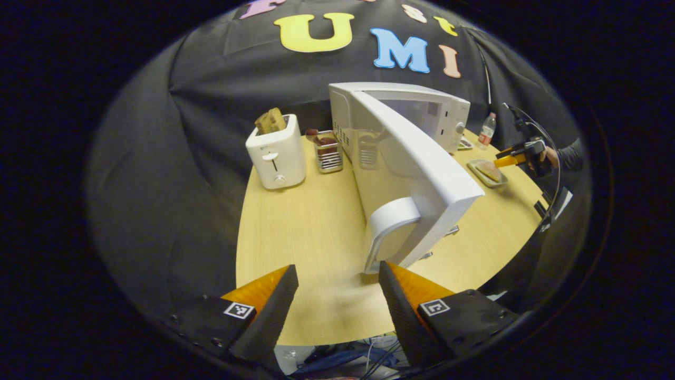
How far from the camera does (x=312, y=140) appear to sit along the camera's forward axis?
377mm

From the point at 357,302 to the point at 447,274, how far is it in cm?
19.6

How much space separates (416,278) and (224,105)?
2.600 ft

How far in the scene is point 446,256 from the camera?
28.9 cm

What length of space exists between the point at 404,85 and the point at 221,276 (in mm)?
1159

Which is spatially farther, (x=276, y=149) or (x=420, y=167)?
(x=276, y=149)

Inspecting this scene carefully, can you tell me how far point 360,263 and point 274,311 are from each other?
0.846 ft

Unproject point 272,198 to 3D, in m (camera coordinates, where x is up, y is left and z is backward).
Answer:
(-0.015, 0.181, -0.450)

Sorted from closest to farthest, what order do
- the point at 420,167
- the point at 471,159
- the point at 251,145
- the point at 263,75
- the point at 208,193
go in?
the point at 420,167
the point at 251,145
the point at 263,75
the point at 471,159
the point at 208,193

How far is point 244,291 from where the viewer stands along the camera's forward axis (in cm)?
8.8

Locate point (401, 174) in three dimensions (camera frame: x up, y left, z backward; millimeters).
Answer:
(21, -62, -153)

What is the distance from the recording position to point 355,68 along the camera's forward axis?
1.762 ft

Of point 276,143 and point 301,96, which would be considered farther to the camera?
point 301,96

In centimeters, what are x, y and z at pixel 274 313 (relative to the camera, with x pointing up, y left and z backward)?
(-8.4, 3.9, -7.4)

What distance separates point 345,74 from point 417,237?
752 millimetres

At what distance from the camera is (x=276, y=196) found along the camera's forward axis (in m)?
0.456

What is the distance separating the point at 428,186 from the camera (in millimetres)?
107

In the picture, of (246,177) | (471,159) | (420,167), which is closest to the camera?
(420,167)

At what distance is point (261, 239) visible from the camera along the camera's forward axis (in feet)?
1.147

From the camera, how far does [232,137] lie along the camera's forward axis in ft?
1.938

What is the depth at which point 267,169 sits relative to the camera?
0.396 m

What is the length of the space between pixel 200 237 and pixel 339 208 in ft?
2.005

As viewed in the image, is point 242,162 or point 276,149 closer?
point 276,149
